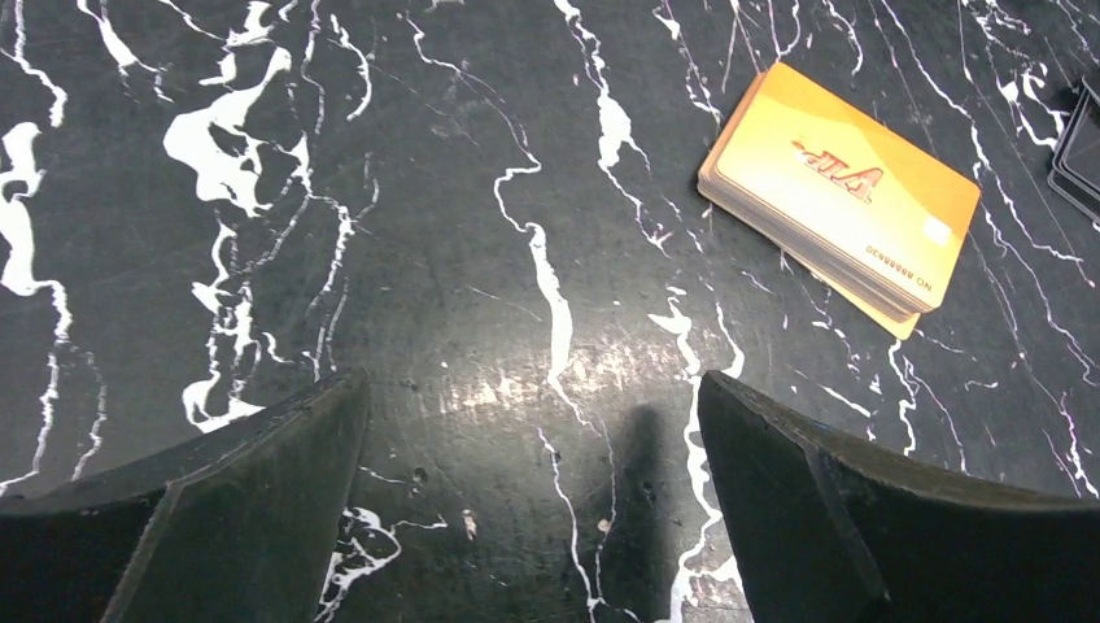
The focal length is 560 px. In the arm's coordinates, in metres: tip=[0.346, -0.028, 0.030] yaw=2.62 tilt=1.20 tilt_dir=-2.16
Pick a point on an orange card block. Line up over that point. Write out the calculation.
Orange card block: at (845, 209)
Where the gripper would land: (523, 393)
Offset right in the picture ≈ 0.104 m
Offset up in the picture ≈ 0.061 m
Picture right, in the arm's axes = (cos(yaw), sin(yaw)) = (cos(2.62), sin(2.62)) = (-0.867, 0.498)
Picture up, in the arm's axes = (-sin(yaw), cos(yaw)) = (-0.498, -0.867)
Move = offset right × picture right + offset up × picture up = 0.104 × (-0.867, 0.498) + 0.061 × (-0.498, -0.867) = (-0.121, -0.001) m
Goal = tip + move = (0.346, -0.028) + (-0.121, -0.001) = (0.225, -0.029) m
Distance to move = √((-0.121)² + (-0.001)²) = 0.121 m
Lined up already (within 0.02 m)? 0.121 ≥ 0.02, so no
